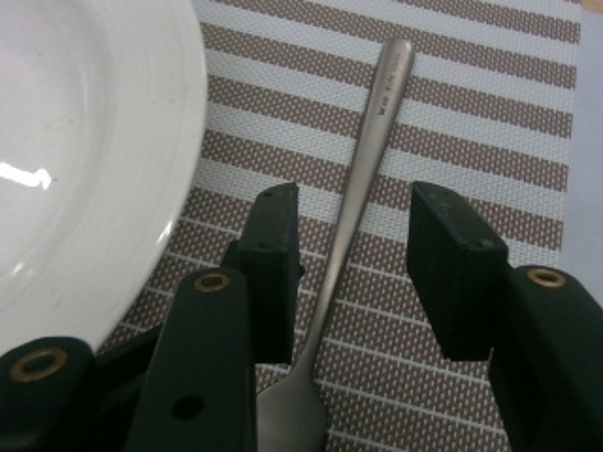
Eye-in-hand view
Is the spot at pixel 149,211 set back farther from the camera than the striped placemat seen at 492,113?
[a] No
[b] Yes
a

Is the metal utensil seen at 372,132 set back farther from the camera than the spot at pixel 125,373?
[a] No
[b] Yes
b

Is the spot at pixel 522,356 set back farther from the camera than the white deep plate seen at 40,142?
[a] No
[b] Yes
a

